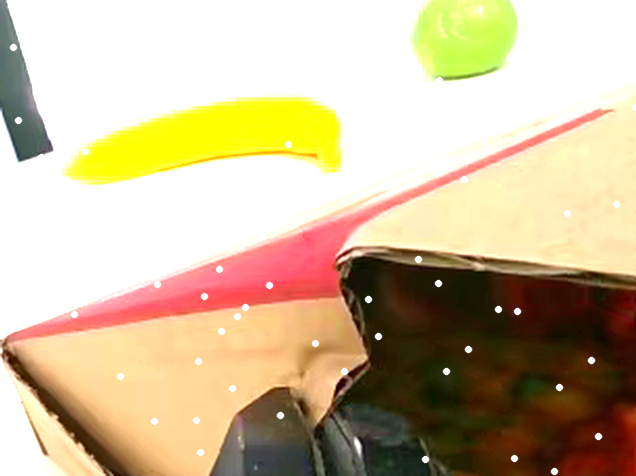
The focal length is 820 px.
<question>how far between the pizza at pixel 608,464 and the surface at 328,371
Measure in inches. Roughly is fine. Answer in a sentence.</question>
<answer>I'd say 5 inches.</answer>
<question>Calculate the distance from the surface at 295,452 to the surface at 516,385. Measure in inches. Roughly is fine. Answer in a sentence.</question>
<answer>It comes to 6 inches.</answer>
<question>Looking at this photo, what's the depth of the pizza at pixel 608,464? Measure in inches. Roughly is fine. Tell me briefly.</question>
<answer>Close to 7 inches.</answer>
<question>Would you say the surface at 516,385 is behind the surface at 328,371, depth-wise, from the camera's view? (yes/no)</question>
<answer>yes</answer>
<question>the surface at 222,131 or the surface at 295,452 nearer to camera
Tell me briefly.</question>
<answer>Looks like the surface at 295,452.</answer>
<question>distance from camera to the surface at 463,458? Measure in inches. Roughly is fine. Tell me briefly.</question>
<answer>About 8 inches from the camera.</answer>
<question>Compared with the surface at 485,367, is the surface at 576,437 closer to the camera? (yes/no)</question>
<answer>yes</answer>
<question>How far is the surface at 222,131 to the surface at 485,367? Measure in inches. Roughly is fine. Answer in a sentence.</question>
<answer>That's roughly 13 inches.</answer>
